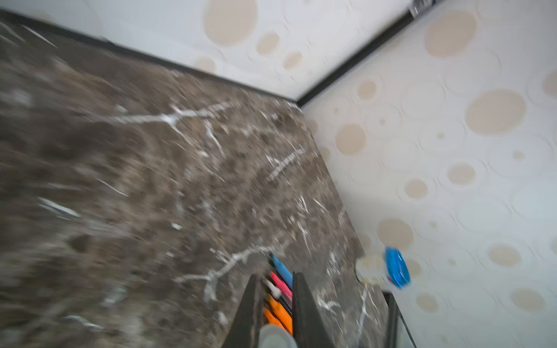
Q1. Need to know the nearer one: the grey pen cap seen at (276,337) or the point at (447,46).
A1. grey pen cap seen at (276,337)

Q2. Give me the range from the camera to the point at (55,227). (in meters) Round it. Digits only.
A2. 0.17

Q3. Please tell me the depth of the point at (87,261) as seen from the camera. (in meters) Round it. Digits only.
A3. 0.18

